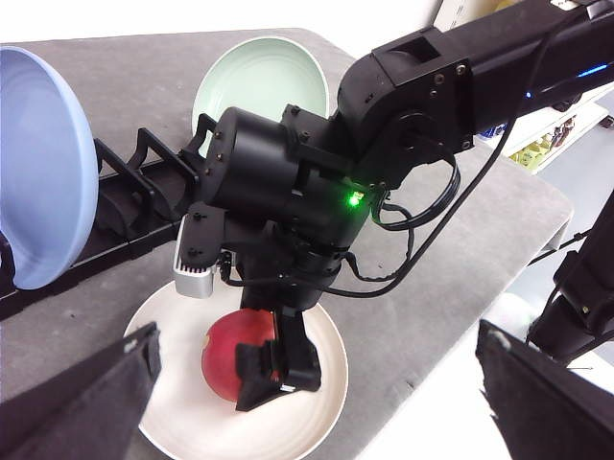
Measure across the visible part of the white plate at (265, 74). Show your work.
Actual size ≈ 16.9 cm
Edges: (198, 88), (322, 73)
Apparent size = sqrt((322 - 198)^2 + (88 - 73)^2) = 125 px
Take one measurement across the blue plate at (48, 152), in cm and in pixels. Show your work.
Actual size ≈ 17.2 cm
Edges: (48, 65), (48, 283)
Apparent size = 283 - 65 = 218 px
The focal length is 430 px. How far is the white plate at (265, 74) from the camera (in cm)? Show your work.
Depth = focal length * actual size / apparent size = 430 * 16.9 / 125 = 58.1 cm
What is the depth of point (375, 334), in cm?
48.8
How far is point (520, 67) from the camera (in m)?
0.23
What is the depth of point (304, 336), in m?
0.32
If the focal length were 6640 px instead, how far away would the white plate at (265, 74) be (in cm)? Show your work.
Depth = focal length * actual size / apparent size = 6640 * 16.9 / 125 = 897.7 cm
